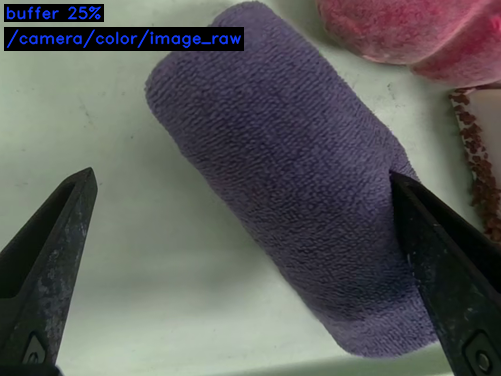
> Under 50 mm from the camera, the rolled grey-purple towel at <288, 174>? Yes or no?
No.
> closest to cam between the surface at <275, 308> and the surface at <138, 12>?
The surface at <138, 12>.
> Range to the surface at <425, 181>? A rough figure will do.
Approximately 155 mm.
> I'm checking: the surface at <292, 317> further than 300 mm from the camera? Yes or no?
No.
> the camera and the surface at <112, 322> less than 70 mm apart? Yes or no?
No.
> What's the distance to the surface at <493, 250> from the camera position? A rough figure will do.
Approximately 91 mm.
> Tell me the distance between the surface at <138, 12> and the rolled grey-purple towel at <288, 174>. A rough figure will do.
Approximately 82 mm.
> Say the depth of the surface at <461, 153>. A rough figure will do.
Approximately 154 mm.
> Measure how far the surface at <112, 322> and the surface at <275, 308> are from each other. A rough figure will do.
Approximately 68 mm.
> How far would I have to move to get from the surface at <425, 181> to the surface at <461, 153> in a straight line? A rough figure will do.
Approximately 17 mm.
